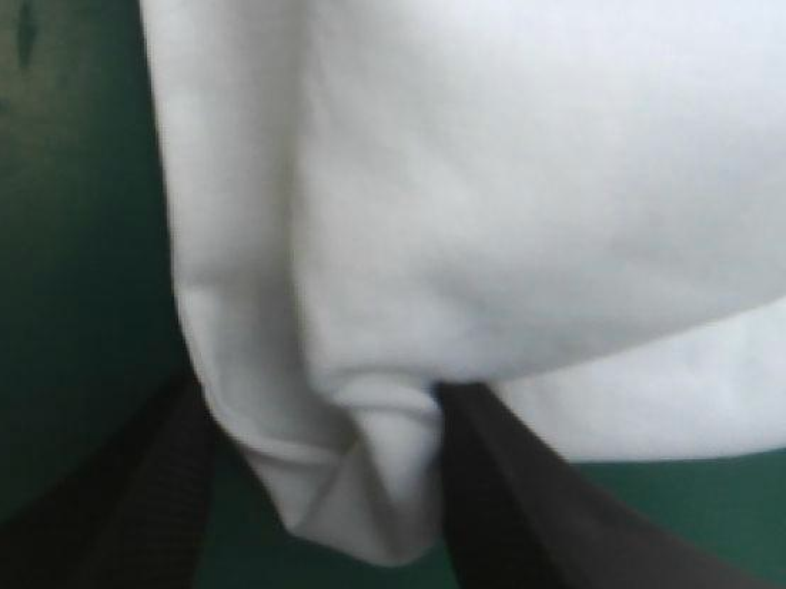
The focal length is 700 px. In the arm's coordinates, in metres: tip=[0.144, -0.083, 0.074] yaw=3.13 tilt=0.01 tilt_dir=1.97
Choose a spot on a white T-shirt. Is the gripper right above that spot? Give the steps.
White T-shirt: at (471, 143)
Spot straight below the gripper: (333, 422)
Gap right in the picture ≈ 0.018 m
Gap up in the picture ≈ 0.051 m
Picture right, in the arm's axes = (cos(yaw), sin(yaw)) = (cos(3.13), sin(3.13)) = (-1.000, 0.012)
Picture up, in the arm's axes = (-sin(yaw), cos(yaw)) = (-0.012, -1.000)
Move = gap right * picture right + gap up * picture up = 0.018 * (-1.000, 0.012) + 0.051 * (-0.012, -1.000) = (-0.019, -0.051) m
Goal = tip + move = (0.144, -0.083) + (-0.019, -0.051) = (0.125, -0.134) m
Distance to move = sqrt((-0.019)^2 + (-0.051)^2) = 0.054 m
Lined up (within 0.02 m)? 0.054 >= 0.02, so no
